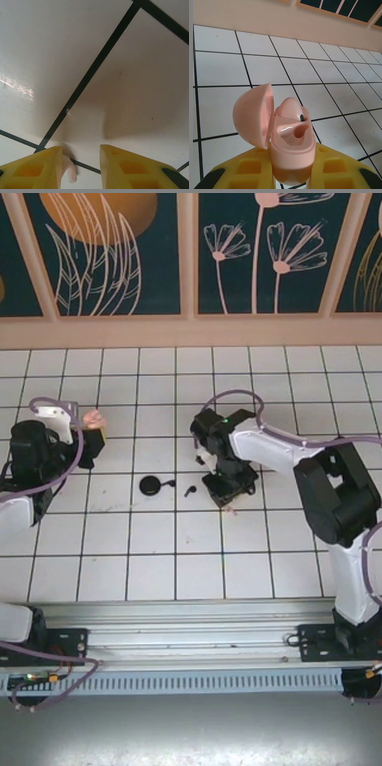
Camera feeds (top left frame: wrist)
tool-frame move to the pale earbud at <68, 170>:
Left: 0.01 meters, down: 0.02 meters, forward: 0.01 meters.
